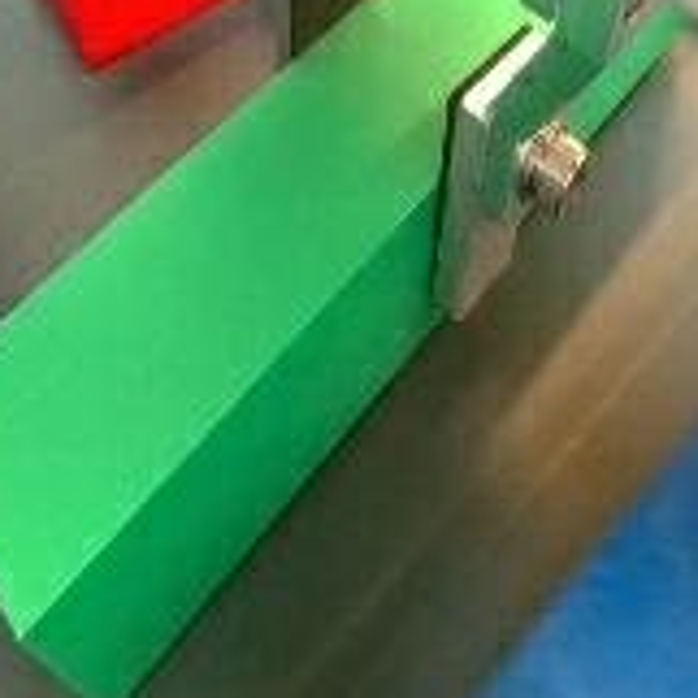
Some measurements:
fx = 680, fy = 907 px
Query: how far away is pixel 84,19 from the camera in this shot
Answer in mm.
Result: 194 mm
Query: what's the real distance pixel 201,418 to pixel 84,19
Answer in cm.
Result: 12.5 cm
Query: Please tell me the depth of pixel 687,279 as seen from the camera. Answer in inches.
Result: 6.3 in
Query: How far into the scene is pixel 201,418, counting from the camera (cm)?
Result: 11.4 cm
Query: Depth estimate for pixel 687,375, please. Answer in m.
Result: 0.148 m
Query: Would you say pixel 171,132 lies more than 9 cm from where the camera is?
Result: Yep
